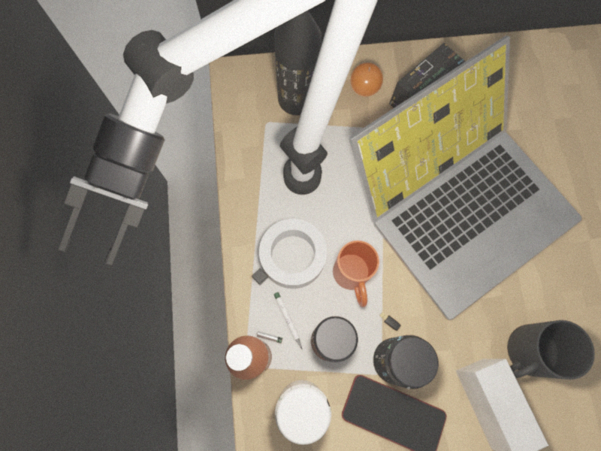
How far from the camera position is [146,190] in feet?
4.282

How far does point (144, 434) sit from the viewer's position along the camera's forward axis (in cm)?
107.6

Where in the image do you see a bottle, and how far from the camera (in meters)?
(246, 357), 0.569 meters

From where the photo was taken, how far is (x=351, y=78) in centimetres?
89.5

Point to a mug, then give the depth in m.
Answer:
(554, 348), 0.799 m

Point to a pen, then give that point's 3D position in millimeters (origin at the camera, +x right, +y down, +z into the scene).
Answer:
(288, 318), at (-21, 158, 799)

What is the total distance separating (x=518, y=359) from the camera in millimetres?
766

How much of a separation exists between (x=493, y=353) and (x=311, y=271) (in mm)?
343

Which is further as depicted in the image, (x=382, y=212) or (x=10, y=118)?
(x=382, y=212)

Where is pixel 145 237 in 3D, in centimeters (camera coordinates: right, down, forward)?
(-41.2, 3.1, 124.4)

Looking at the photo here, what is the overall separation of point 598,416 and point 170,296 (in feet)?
3.673

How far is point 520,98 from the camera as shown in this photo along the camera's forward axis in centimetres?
93.2

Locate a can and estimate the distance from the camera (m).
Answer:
(334, 339), 0.682 m

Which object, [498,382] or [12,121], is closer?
[12,121]

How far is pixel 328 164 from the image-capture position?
888 millimetres

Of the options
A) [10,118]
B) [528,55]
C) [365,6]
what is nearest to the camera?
[365,6]

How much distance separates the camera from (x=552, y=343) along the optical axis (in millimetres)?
801

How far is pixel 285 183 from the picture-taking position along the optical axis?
0.862m

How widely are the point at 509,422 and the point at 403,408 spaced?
0.523ft

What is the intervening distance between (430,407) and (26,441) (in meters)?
0.592

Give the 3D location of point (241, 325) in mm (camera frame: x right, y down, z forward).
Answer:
(-101, 172, 805)
